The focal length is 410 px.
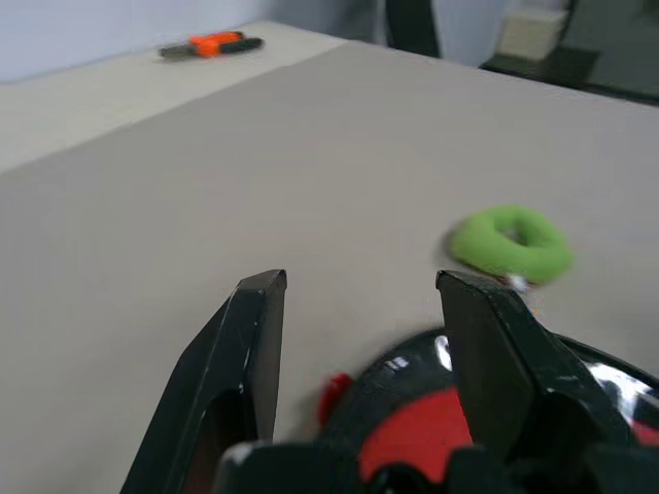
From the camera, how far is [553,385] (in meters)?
0.061

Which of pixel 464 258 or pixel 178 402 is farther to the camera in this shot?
pixel 464 258

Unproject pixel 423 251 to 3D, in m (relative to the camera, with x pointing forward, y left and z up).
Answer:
(0.274, -0.065, -0.002)

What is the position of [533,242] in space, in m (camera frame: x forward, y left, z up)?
(0.263, -0.135, 0.005)

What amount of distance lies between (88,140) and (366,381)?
353 mm

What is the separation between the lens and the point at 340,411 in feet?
0.537

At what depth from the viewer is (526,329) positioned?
70 mm

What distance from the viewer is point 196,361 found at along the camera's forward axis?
0.216 ft

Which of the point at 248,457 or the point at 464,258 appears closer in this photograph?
the point at 248,457

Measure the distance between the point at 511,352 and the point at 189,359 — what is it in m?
0.053

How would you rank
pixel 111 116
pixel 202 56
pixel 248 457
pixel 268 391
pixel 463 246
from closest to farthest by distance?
pixel 248 457
pixel 268 391
pixel 463 246
pixel 111 116
pixel 202 56

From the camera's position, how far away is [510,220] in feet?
0.913

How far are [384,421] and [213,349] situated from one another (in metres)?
0.118

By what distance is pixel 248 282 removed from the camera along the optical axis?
88 millimetres

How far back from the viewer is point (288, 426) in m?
0.175

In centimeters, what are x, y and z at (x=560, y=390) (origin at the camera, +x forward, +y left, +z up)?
(6.0, -3.5, -2.1)

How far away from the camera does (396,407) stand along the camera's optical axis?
0.168 meters

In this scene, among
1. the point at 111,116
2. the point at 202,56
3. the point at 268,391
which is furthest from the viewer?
the point at 202,56

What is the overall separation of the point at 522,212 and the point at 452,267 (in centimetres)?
7.0

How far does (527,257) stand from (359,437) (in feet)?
0.514

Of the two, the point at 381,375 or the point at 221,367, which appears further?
the point at 381,375

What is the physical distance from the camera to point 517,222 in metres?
0.278

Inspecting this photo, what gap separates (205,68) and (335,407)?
531mm
